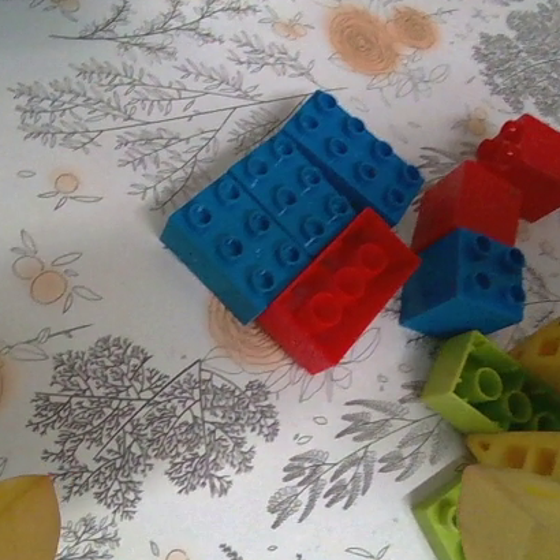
To slip past the blue brick at <466, 287> without contact, should the gripper travel along the right or left part of the frame?
Left
When listing objects in order starting from the image's left edge, does the lime green lego at <478, 387> come after or before the gripper?
After
